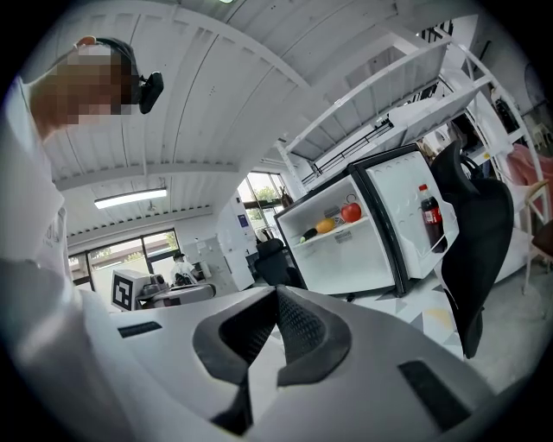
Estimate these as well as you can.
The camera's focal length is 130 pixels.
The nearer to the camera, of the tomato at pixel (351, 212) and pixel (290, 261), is the tomato at pixel (351, 212).
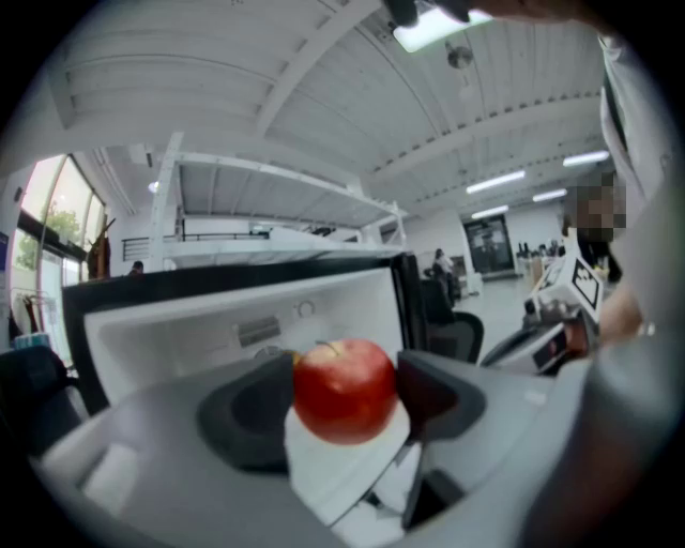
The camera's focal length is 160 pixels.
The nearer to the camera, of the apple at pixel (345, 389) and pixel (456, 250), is the apple at pixel (345, 389).
